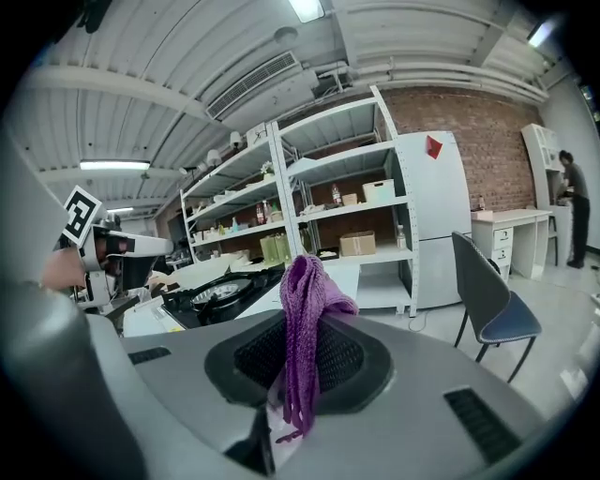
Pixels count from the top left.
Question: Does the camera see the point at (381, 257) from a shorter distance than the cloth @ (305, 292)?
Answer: No

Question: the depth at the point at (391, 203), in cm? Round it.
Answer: Approx. 93 centimeters

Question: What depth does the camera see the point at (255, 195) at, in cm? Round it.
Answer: Approx. 167 centimeters

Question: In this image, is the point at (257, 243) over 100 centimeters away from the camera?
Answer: Yes

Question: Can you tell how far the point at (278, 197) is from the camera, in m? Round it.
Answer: Approx. 1.95 meters

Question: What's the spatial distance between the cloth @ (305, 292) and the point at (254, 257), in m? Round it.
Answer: Approx. 2.39 meters

